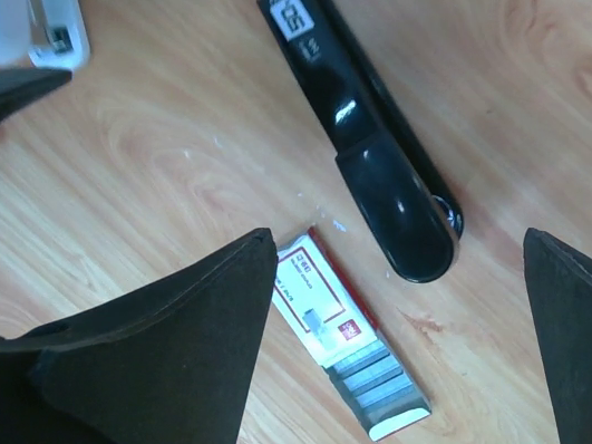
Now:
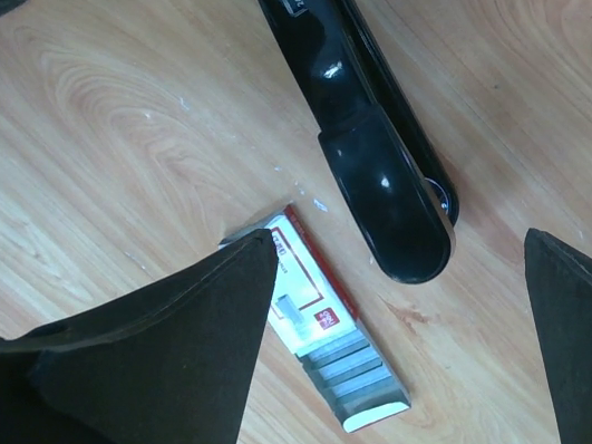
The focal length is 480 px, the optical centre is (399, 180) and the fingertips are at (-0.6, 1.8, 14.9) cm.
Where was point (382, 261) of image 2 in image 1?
[393, 262]
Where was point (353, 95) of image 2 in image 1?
[362, 122]
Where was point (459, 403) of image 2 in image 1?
[478, 409]
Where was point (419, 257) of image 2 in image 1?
[424, 255]
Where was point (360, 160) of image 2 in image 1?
[371, 177]
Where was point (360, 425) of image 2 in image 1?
[384, 434]
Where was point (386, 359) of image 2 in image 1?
[406, 369]
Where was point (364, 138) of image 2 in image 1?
[373, 159]
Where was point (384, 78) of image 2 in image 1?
[389, 109]
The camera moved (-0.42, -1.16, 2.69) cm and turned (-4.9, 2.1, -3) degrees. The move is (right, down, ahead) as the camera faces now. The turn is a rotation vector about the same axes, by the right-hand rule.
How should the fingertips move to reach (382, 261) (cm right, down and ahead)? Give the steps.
Match in image 1: (393, 262)
Lens distortion: small
Corrected for the turn = (393, 262) rotated by (4.9, -2.1, 3) degrees = (372, 219)
Shift in y = 219 - 261 = -42 px
Pixels from centre = 219 - 180 = 39 px
Depth = (focal length * move down - pixels from centre * move ahead) / shift = (480 * (-1.16) - 39 * 2.69) / (-42) = (-556.8 - 104.91) / (-42) = -661.71 / (-42) = 15.8 cm
Right of the camera = (x - centre x) * depth / focal length = (382 - 399) * 15.8 / 480 = -0.6 cm
Down from the camera = (y - centre y) * depth / focal length = (261 - 180) * 15.8 / 480 = 2.7 cm
From the fingertips = (right, down, depth) - fingertips = (-0.6, 2.7, 15.8) - (-0.6, 1.8, 14.9) = (0.0, 0.9, 0.9) cm
Between the fingers? maybe
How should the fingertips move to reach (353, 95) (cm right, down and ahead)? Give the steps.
Match in image 1: (362, 122)
Lens distortion: small
Corrected for the turn = (362, 122) rotated by (4.9, -2.1, 3) degrees = (348, 77)
Shift in y = 77 - 95 = -18 px
Pixels from centre = 77 - 180 = -103 px
Depth = (focal length * move down - pixels from centre * move ahead) / shift = (480 * (-1.16) - (-103) * 2.69) / (-18) = (-556.8 - (-277.07)) / (-18) = -279.73 / (-18) = 15.5 cm
Right of the camera = (x - centre x) * depth / focal length = (353 - 399) * 15.5 / 480 = -1.5 cm
Down from the camera = (y - centre y) * depth / focal length = (95 - 180) * 15.5 / 480 = -2.7 cm
From the fingertips = (right, down, depth) - fingertips = (-1.5, -2.7, 15.5) - (-0.6, 1.8, 14.9) = (-0.9, -4.5, 0.6) cm
Between the fingers? no
